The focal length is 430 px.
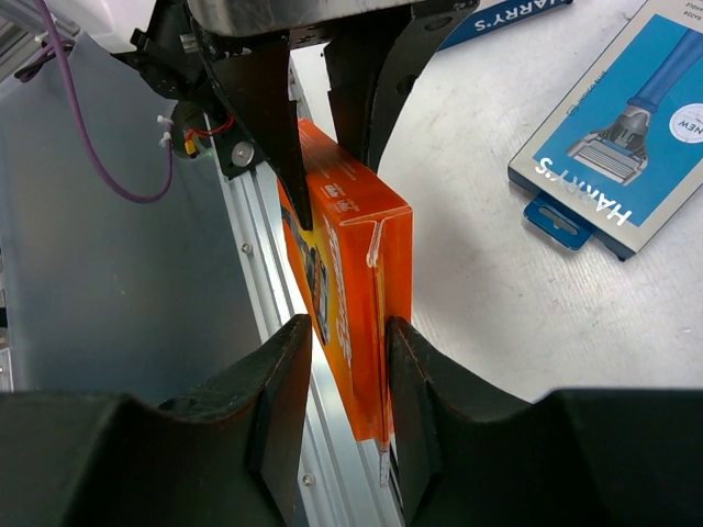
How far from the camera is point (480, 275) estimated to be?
1.215ft

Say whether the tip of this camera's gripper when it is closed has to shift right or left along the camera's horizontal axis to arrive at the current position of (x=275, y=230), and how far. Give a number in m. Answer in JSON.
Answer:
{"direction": "left", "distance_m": 0.076}

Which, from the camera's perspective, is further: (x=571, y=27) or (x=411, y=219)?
(x=571, y=27)

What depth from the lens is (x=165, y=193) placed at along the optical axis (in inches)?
21.06

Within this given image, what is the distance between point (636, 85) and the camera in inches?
12.25

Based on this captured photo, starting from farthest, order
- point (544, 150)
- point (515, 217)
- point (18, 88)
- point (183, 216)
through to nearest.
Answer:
1. point (18, 88)
2. point (183, 216)
3. point (515, 217)
4. point (544, 150)

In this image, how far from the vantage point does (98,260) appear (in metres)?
0.57

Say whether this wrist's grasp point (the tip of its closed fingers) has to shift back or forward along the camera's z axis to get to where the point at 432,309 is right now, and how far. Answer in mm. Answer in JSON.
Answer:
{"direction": "forward", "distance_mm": 234}

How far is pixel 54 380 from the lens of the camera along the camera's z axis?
0.57 metres

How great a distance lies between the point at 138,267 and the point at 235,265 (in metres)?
0.15

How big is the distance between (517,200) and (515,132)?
6.1 cm

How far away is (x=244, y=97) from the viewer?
0.419 ft

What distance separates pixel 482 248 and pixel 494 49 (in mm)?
185

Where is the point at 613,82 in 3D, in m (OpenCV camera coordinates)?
(0.196, -0.133, 0.317)

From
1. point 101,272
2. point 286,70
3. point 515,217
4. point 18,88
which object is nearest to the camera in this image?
point 286,70

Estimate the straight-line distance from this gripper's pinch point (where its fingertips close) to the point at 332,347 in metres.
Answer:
0.06

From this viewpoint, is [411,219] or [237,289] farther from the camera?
[237,289]

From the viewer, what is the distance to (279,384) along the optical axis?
0.292 ft

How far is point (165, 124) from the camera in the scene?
54.8 cm

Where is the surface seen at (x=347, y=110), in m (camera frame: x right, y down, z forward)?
(-0.001, -0.062, 0.175)

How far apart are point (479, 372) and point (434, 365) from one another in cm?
28.8

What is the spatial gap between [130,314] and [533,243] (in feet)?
1.53

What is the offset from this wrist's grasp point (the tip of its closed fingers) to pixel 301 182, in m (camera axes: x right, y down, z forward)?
(-0.016, -0.051, 0.025)

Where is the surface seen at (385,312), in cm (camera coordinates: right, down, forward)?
(1.2, 1.7, 14.7)

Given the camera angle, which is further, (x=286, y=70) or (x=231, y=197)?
(x=231, y=197)

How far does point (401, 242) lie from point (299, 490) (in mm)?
358

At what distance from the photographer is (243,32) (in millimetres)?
98
